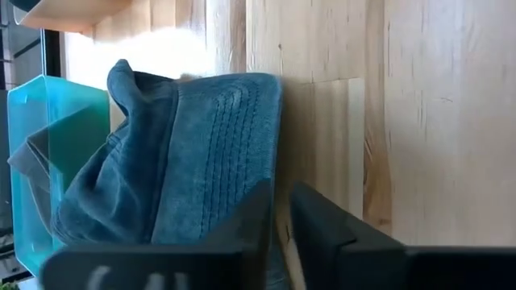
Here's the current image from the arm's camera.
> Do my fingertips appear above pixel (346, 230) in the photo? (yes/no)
Yes.
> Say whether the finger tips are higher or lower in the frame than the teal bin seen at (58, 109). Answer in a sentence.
The finger tips are lower in the frame.
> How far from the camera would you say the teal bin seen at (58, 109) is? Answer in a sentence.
In camera coordinates, the teal bin seen at (58, 109) has a depth of 298 mm.
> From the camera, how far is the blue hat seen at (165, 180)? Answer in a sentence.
The blue hat seen at (165, 180) sits 177 mm from the camera.
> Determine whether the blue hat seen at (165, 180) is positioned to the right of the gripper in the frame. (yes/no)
No.
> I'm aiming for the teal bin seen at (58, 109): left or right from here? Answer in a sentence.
Measured against the claw, the teal bin seen at (58, 109) lies left.
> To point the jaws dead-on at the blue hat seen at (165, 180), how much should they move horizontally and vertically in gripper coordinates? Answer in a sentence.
The alignment correction needed for the blue hat seen at (165, 180) in the gripper's frame is 74 mm to the left and 26 mm down.
